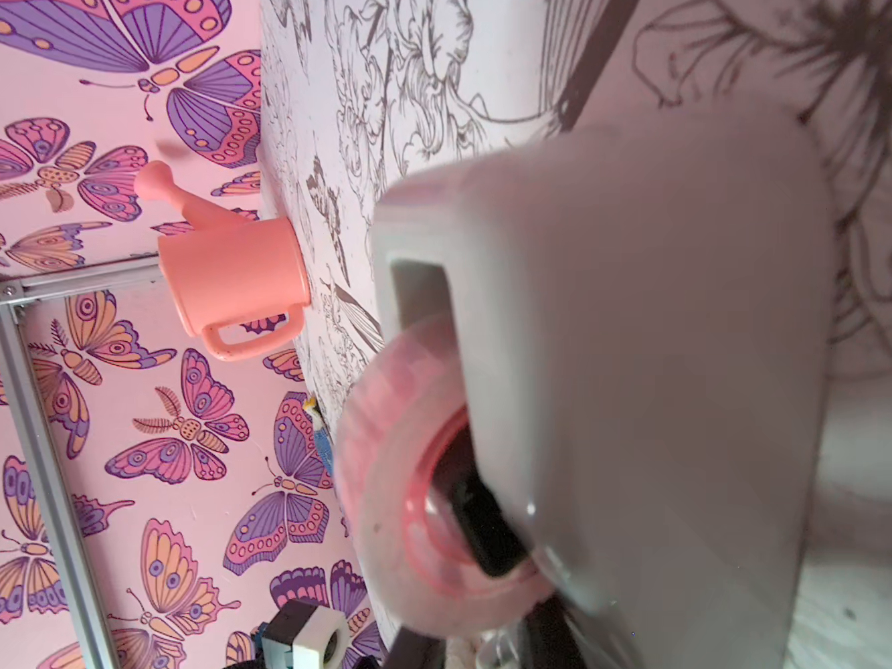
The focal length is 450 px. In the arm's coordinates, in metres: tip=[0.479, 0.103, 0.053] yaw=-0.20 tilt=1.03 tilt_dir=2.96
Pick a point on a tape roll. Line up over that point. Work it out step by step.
Tape roll: pixel (422, 597)
Where the gripper would land: (629, 514)
Offset right in the image ~ 0.010 m, after correcting for the viewing angle (in raw pixels, the point is left of the landing spot)
Offset up in the image ~ 0.027 m, after correcting for the viewing angle (in raw pixels, the point is below the landing spot)
Image right, in the arm's axes = (cos(yaw), sin(yaw)) = (cos(-0.20), sin(-0.20)) = (0.980, -0.199)
Image up, in the arm's axes = (-sin(yaw), cos(yaw)) = (0.199, 0.980)
Move = offset right * image right + offset up * image up = 0.010 * (0.980, -0.199) + 0.027 * (0.199, 0.980) = (0.015, 0.024) m
Target = tip + move = (0.479, 0.103) + (0.015, 0.024) = (0.494, 0.127) m
Length of the move = sqrt(0.015**2 + 0.024**2) = 0.028 m
Lined up before moving (within 0.02 m)? 0.028 >= 0.02, so no
